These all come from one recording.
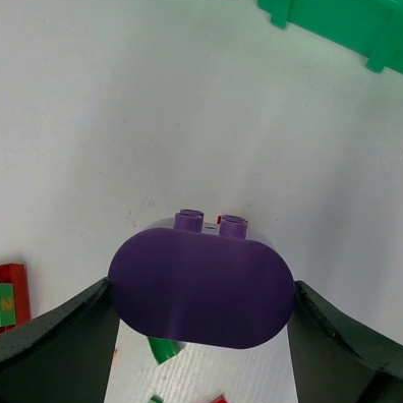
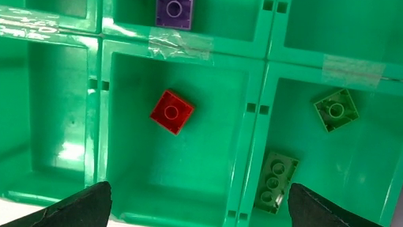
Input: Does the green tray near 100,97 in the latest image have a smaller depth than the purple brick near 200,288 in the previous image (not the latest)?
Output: no
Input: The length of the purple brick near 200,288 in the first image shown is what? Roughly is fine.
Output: 6 cm
